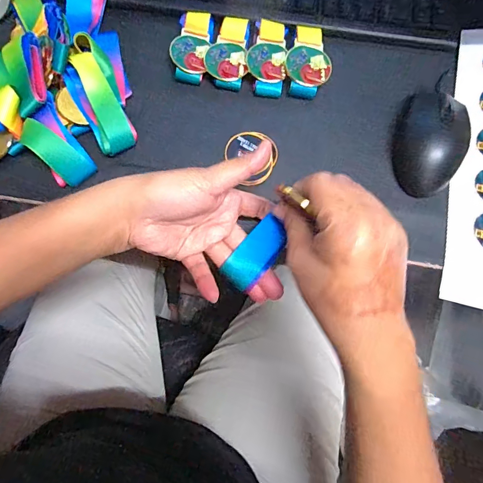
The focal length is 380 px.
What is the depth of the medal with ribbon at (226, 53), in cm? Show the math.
Edges: (228, 16), (225, 89)
Real size ≈ 7.7 cm
Size in the image = sqrt((228 - 225)^2 + (89 - 16)^2) = 73 px
Depth = focal length * real size / size in the image = 380 * 7.7 / 73 = 40.1 cm
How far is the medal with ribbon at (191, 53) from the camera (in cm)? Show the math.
Edges: (197, 12), (183, 82)
Real size ≈ 7.7 cm
Size in the image = sqrt((197 - 183)^2 + (82 - 12)^2) = 71 px
Depth = focal length * real size / size in the image = 380 * 7.7 / 71 = 41.2 cm
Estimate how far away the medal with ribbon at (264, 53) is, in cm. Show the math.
Edges: (268, 20), (264, 97)
Real size ≈ 8.2 cm
Size in the image = sqrt((268 - 264)^2 + (97 - 20)^2) = 77 px
Depth = focal length * real size / size in the image = 380 * 8.2 / 77 = 40.5 cm
